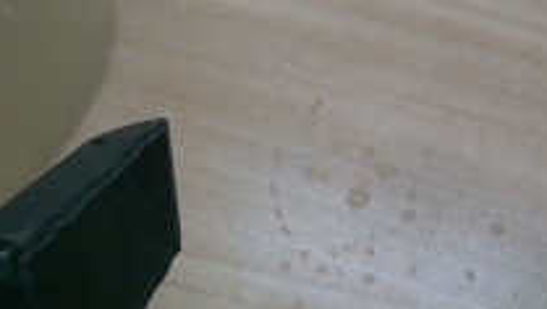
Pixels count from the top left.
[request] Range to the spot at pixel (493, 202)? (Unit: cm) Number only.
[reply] 13.6
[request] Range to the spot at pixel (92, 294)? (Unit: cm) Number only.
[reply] 7.4
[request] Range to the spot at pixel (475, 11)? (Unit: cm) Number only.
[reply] 15.9
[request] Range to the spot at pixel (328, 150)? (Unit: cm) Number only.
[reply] 15.1
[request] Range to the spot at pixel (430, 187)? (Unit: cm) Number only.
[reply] 14.1
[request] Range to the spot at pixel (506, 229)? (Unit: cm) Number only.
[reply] 13.2
